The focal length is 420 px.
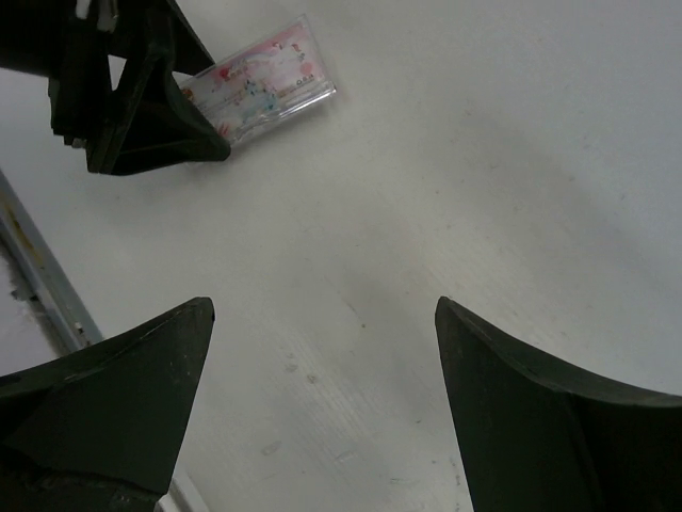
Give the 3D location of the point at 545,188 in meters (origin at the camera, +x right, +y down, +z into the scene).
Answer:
(0.127, -0.046, 0.259)

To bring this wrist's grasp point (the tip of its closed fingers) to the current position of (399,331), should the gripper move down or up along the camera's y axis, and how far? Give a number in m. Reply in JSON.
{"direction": "down", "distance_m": 0.027}

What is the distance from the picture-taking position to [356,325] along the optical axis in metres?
0.27

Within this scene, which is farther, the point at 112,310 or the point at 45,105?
the point at 45,105

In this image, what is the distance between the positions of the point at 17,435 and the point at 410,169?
252 mm

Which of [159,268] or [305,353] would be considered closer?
[305,353]

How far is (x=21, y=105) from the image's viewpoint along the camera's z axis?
354mm

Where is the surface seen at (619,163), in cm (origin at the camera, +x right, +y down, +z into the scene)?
(17.0, -6.0, 25.2)

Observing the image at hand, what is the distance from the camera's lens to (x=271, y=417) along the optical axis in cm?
27.2

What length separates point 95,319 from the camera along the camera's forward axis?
0.31m

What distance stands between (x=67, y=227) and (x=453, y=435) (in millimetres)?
321

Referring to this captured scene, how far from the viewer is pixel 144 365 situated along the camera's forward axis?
100mm

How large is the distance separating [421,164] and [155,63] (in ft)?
0.55

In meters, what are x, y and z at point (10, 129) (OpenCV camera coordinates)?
(-0.283, -0.113, 0.352)

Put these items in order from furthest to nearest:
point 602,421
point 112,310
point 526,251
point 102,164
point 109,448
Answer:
1. point 112,310
2. point 526,251
3. point 102,164
4. point 109,448
5. point 602,421

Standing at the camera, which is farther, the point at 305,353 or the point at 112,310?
the point at 112,310

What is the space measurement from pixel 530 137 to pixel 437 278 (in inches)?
4.28

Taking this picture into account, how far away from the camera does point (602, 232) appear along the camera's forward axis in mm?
249

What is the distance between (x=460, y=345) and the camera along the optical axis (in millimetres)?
120

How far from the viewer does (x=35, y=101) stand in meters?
0.35

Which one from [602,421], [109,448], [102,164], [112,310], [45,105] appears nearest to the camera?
[602,421]

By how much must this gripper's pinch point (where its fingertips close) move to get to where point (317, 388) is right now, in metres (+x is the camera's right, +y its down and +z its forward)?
(-0.009, 0.065, 0.119)

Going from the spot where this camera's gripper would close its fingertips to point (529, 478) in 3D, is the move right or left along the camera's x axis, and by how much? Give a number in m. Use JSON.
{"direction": "right", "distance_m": 0.042}

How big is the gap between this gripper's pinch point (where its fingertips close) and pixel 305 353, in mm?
133

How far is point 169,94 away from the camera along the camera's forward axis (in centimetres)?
21.6

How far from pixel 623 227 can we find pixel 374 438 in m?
0.20

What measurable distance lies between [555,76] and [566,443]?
272 mm
